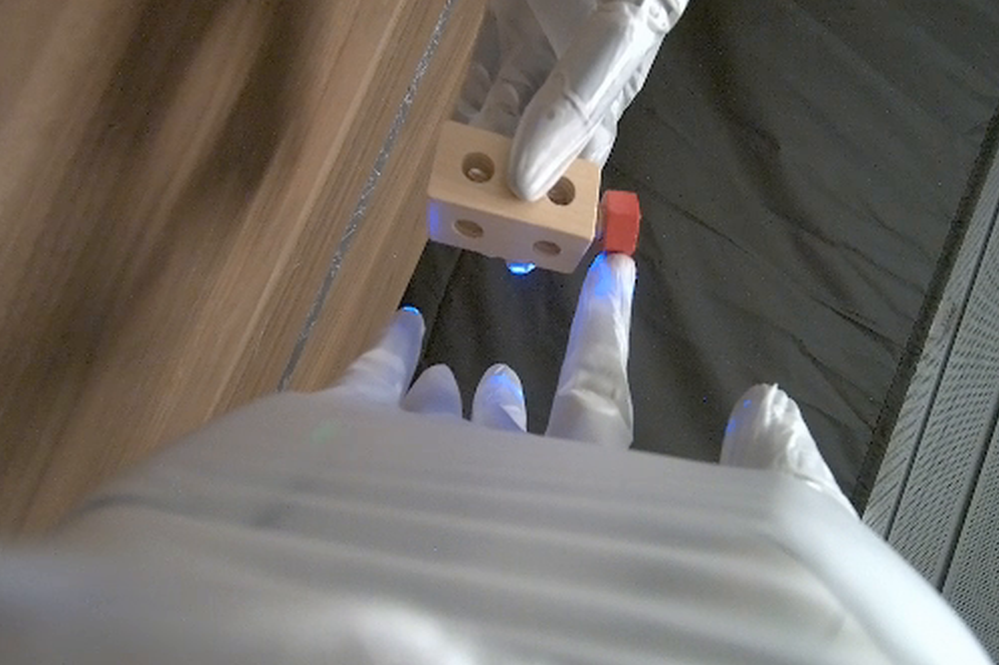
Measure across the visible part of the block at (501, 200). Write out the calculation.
Real span: about 5.2 cm
Edge pixels: (431, 180), (596, 229)
Span in the image = sqrt((596 - 431)^2 + (229 - 180)^2) = 172 px
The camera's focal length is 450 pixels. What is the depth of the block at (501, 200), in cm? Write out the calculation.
Depth = focal length * real span / span in the image = 450 * 5.2 / 172 = 13.6 cm
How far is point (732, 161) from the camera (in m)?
0.72
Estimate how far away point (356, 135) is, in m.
0.34
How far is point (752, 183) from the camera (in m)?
0.73
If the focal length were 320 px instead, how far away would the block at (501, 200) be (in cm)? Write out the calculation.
Depth = focal length * real span / span in the image = 320 * 5.2 / 172 = 9.7 cm
